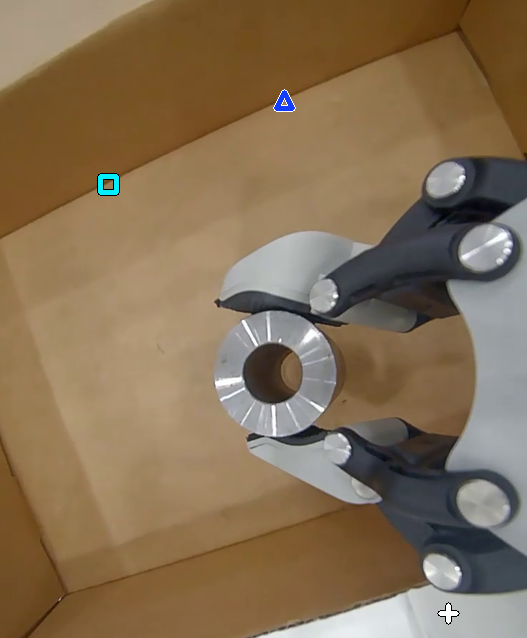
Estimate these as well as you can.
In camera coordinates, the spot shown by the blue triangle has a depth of 18 centimetres.
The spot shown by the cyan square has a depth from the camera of 18 centimetres.
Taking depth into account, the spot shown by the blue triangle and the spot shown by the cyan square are 10 centimetres apart.
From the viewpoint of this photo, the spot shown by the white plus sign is 15 centimetres away.
